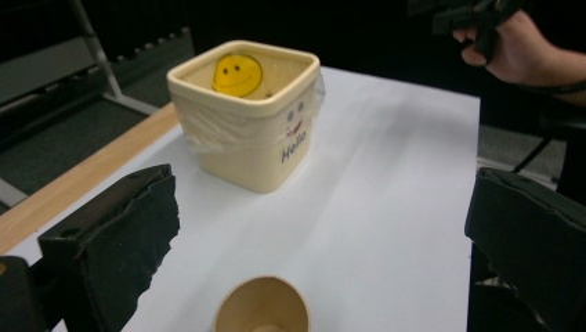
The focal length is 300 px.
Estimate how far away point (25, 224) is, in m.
0.414
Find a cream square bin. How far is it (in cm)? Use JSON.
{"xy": [246, 109], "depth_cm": 32.7}
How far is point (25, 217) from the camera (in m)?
0.424
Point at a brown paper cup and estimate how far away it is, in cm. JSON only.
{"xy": [260, 307], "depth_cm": 27.7}
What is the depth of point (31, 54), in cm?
161.0
